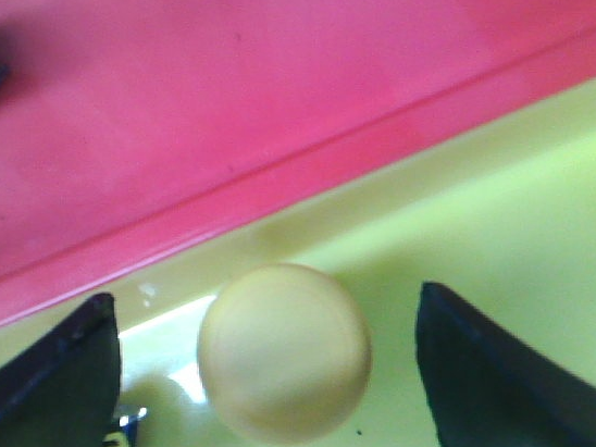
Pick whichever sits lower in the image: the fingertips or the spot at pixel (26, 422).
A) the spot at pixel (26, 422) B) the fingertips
A)
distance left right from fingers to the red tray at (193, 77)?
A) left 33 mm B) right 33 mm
A)
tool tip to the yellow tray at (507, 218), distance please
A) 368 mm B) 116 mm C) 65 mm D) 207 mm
B)
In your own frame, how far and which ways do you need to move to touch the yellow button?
Right 1 mm; down 4 mm; back 2 mm.
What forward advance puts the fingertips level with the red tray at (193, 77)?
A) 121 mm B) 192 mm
A)
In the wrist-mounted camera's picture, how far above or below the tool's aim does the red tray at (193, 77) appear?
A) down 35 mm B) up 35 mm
B)
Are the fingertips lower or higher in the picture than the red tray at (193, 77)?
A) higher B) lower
B)
